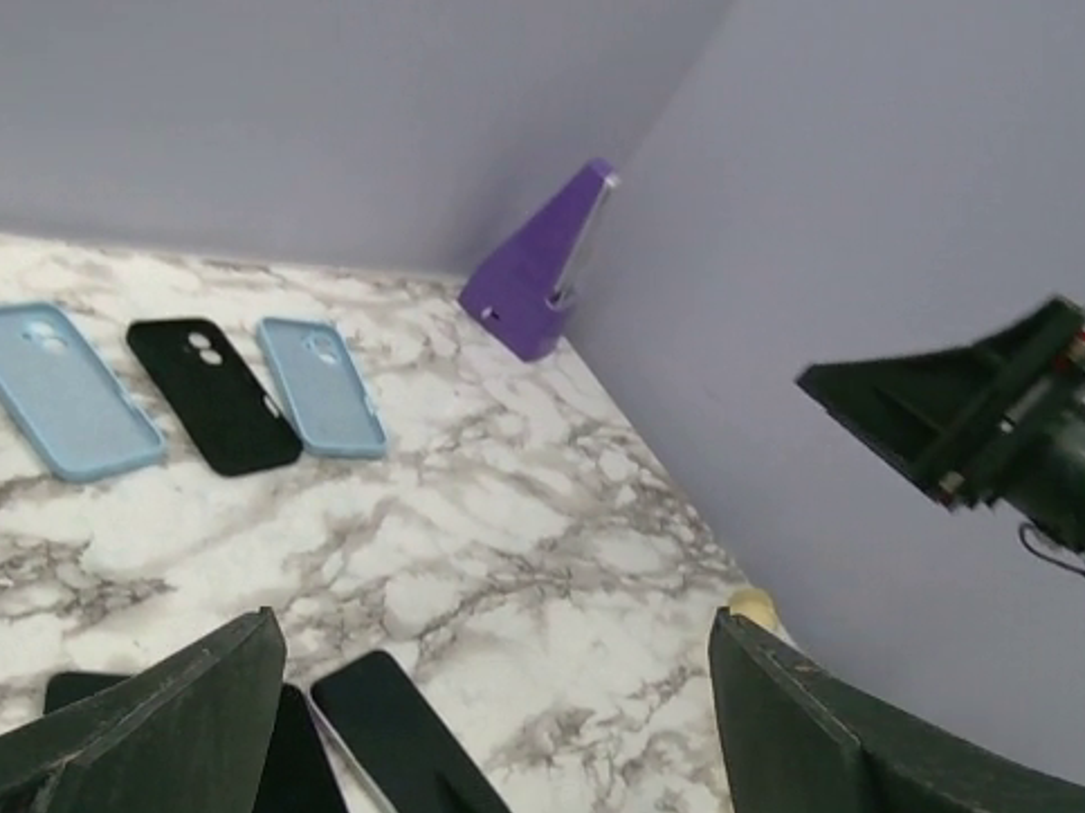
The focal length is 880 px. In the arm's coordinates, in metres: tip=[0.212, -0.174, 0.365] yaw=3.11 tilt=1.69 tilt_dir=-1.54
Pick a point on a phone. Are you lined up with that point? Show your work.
Phone: pixel (374, 708)
Going straight down, the gripper lands: below the image
Offset right in the image ~ 0.090 m
Offset up in the image ~ 0.231 m
Image right, in the arm's axes = (cos(yaw), sin(yaw)) = (cos(3.11), sin(3.11)) = (-1.000, 0.032)
Image up, in the arm's axes = (-sin(yaw), cos(yaw)) = (-0.032, -1.000)
Move = offset right * image right + offset up * image up = 0.090 * (-1.000, 0.032) + 0.231 * (-0.032, -1.000) = (-0.097, -0.228) m
New position = tip + move = (0.212, -0.174) + (-0.097, -0.228) = (0.115, -0.402) m
Distance to move = sqrt((-0.097)**2 + (-0.228)**2) = 0.248 m
Lined up (within 0.02 m)? 0.248 >= 0.02, so no
